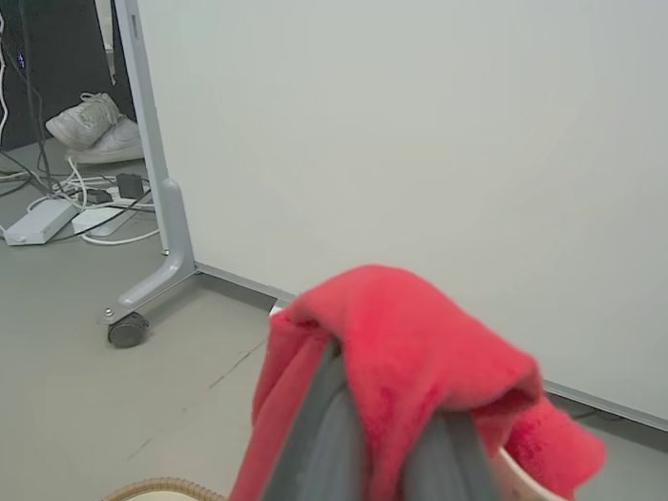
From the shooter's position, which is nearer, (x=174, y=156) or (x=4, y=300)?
(x=174, y=156)

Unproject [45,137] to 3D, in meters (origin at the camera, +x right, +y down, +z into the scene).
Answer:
(-0.844, -0.331, 1.463)

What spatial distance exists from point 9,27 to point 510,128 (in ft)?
4.747

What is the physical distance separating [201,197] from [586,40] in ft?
2.070

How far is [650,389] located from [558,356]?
0.123 metres

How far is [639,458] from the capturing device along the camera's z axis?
61.8 centimetres

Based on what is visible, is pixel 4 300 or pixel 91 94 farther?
pixel 91 94

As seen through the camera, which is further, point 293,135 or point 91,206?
point 91,206

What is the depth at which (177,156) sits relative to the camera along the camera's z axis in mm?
825

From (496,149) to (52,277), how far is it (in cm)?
93.4

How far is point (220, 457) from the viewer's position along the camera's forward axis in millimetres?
645

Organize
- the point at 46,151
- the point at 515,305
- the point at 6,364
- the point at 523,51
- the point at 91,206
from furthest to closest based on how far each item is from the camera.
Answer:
the point at 46,151
the point at 91,206
the point at 6,364
the point at 515,305
the point at 523,51

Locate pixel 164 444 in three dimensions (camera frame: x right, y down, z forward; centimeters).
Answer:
(-23.4, 26.8, 66.5)

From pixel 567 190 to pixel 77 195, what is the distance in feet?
4.003

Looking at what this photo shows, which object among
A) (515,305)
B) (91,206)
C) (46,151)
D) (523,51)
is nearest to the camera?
(523,51)

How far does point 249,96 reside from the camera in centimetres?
69.3

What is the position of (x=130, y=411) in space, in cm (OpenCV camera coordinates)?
(-30.0, 23.9, 71.8)

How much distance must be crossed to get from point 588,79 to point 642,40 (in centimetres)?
5.9

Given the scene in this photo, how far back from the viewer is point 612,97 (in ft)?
1.490

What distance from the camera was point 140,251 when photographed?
1122 millimetres

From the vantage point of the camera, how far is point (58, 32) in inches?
56.95

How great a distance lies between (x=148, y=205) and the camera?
1304 millimetres

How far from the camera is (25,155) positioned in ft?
4.843
